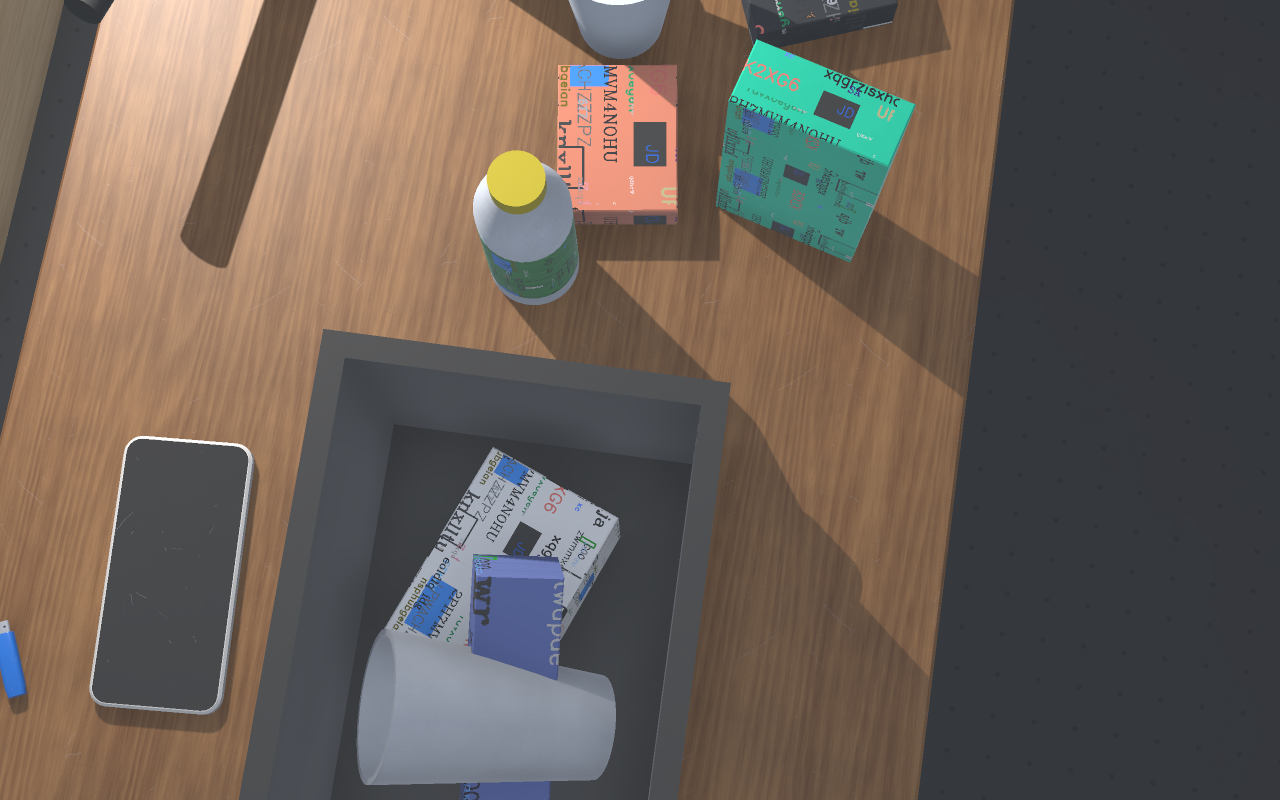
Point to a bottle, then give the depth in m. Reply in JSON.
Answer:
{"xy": [527, 228], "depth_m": 0.905}

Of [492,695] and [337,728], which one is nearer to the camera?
[492,695]

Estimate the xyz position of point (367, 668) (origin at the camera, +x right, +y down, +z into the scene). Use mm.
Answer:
(-137, 135, 872)

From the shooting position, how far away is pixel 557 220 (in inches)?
36.01

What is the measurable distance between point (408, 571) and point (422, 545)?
0.055ft

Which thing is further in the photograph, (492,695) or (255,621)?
(255,621)

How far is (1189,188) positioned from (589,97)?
36.39 inches

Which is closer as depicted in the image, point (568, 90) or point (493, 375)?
point (493, 375)

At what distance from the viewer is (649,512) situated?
3.260 feet

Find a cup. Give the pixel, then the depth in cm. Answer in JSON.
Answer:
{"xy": [476, 718], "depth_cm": 82.4}

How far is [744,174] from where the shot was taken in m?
0.96

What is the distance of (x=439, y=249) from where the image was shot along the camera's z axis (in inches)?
40.54

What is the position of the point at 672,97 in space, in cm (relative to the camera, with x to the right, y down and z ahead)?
(1.9, -17.8, 102.1)

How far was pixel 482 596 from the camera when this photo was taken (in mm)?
842

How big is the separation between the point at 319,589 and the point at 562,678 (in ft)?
0.42

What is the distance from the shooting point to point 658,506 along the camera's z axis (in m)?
0.99

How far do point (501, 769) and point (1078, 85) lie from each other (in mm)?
1168

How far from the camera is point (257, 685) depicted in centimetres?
97.7

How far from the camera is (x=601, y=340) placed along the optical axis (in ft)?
3.34
